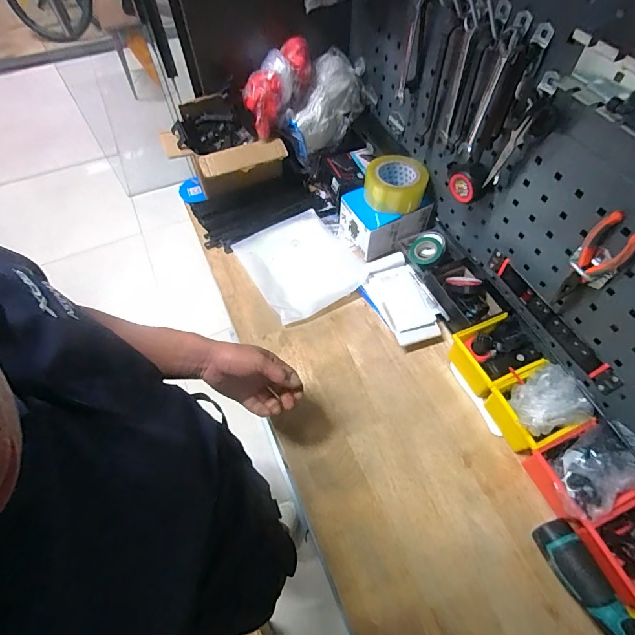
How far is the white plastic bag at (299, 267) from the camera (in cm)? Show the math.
Edges: (276, 224), (330, 305)
Physical size ≈ 21.0 cm
Size in pixels = √((330 − 276)² + (305 − 224)²) = 97 px
Focal length ≈ 380 px
Distance = focal length × physical size ÷ size in pixels = 380 × 21.0 ÷ 97 = 82.3 cm
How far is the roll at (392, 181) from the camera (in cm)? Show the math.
Edges: (364, 184), (428, 184)
Physical size ≈ 13.2 cm
Size in pixels = 428 − 364 = 64 px
Distance = focal length × physical size ÷ size in pixels = 380 × 13.2 ÷ 64 = 78.4 cm
